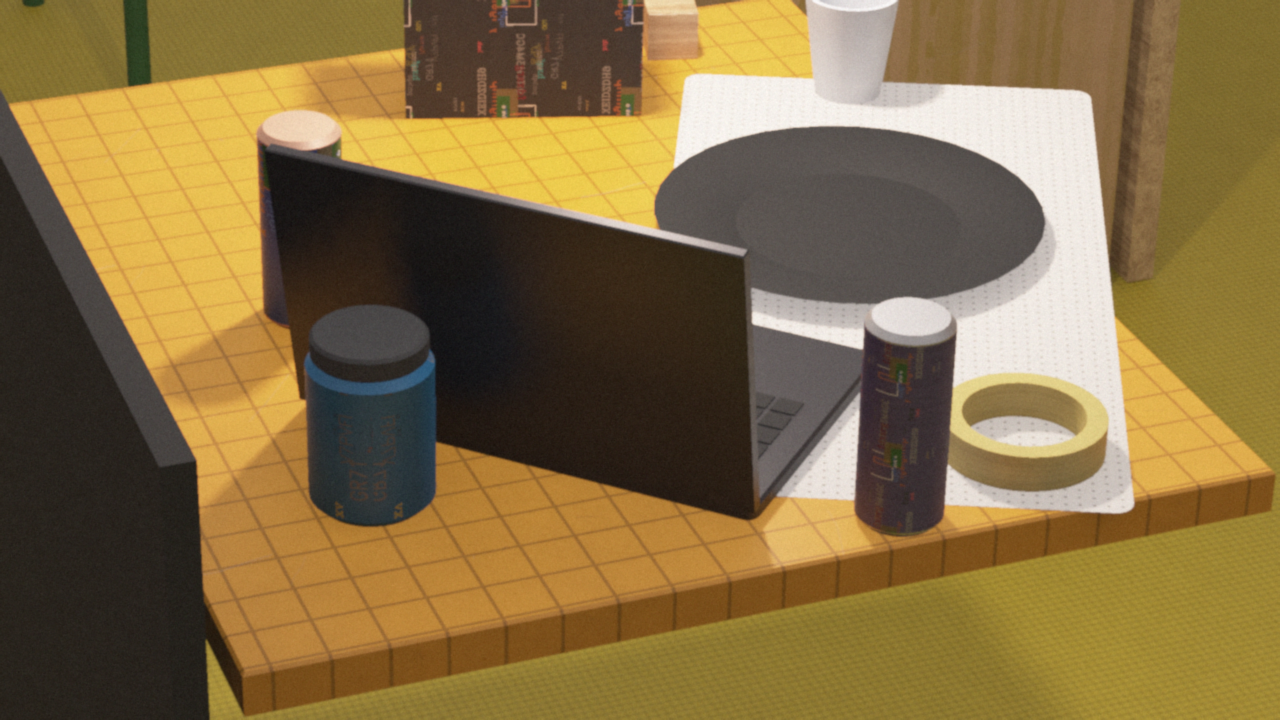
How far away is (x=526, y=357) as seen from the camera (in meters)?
2.07

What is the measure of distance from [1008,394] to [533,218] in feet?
1.16

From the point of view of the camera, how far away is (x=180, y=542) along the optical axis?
73.54 inches

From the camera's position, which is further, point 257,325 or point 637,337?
point 257,325

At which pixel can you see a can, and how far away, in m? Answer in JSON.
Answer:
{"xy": [905, 416], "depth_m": 2.023}

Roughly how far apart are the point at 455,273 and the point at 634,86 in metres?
0.52

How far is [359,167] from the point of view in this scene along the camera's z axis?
2.04 meters

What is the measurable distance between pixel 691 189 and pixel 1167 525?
0.46 metres

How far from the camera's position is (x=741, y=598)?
203.6 cm

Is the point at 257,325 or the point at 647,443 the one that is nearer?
the point at 647,443

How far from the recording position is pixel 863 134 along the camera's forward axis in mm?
2504

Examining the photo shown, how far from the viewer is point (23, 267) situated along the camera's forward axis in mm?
2141

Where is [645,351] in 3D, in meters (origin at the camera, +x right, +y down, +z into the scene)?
(0.003, -0.005, 2.030)

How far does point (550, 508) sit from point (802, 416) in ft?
0.58

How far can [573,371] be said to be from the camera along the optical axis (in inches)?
81.27

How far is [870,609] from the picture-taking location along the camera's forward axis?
332.1 cm

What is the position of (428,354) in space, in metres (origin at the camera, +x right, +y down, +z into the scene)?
(-0.121, -0.003, 2.042)
